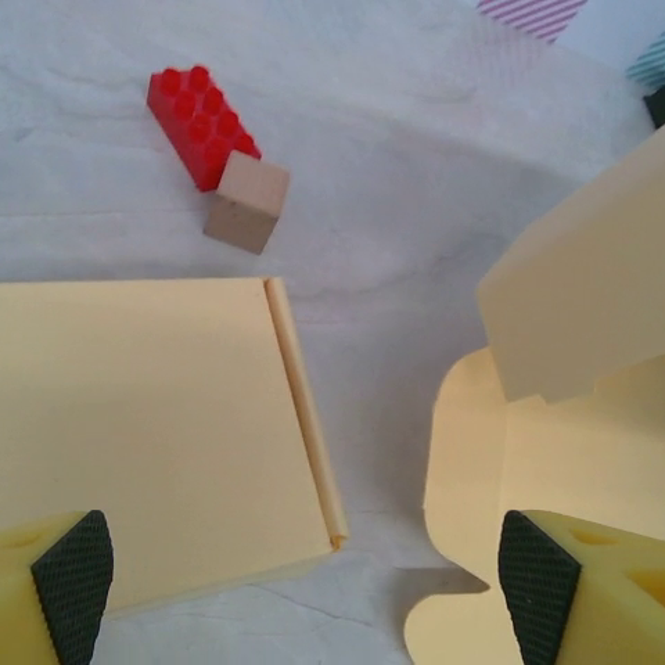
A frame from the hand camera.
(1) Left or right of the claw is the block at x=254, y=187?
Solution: To center on the block at x=254, y=187, the arm must translate left.
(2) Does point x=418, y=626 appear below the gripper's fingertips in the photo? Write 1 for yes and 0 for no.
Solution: 1.
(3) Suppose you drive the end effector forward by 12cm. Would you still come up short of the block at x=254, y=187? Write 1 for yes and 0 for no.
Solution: 1
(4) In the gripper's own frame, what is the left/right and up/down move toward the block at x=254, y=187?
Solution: In the tool frame, pointing the fingers straight at the block at x=254, y=187 calls for a shift of 2.1cm left and 2.4cm up.
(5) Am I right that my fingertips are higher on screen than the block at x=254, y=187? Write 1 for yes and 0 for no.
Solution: 0.
